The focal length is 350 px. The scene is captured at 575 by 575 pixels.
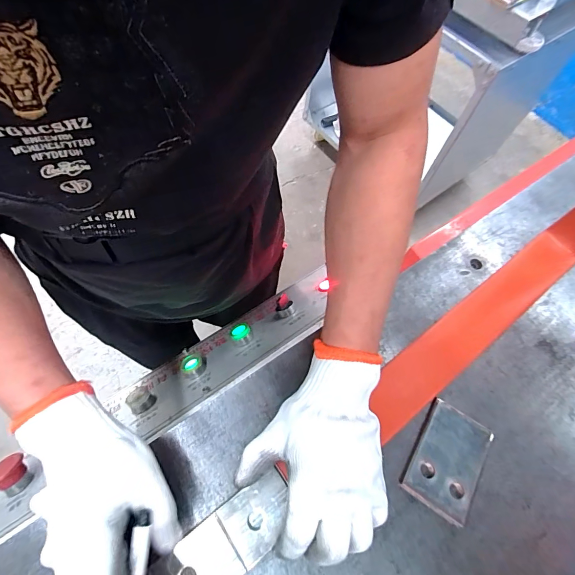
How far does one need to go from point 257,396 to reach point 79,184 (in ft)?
0.78

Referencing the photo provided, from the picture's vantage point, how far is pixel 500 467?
33.4cm

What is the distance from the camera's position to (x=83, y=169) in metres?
0.19

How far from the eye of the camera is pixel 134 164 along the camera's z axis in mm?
206

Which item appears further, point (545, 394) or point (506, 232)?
point (506, 232)

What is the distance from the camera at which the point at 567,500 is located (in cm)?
32.9

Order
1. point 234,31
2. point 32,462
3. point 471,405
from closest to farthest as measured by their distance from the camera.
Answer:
1. point 234,31
2. point 471,405
3. point 32,462

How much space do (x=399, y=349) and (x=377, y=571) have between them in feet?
0.62

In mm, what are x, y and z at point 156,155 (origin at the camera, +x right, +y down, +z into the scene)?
(-75, -77, 201)

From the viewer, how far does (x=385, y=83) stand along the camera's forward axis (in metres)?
0.24

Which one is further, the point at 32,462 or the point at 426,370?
the point at 32,462

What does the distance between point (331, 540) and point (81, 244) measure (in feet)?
0.97

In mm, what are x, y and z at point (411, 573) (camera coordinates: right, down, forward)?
(100, 231, 297)

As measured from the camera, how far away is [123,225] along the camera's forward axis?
0.856ft

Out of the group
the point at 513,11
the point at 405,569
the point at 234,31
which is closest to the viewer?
the point at 234,31

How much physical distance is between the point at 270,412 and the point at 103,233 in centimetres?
21.5

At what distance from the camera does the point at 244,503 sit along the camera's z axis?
0.981 feet

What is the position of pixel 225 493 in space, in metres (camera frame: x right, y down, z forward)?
(-0.053, 0.177, 0.312)

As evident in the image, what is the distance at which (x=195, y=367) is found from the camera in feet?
1.52

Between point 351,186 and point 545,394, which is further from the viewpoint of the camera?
point 545,394

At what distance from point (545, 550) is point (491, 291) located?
24.2 centimetres

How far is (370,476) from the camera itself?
0.906 ft

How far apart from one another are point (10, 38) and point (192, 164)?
102mm
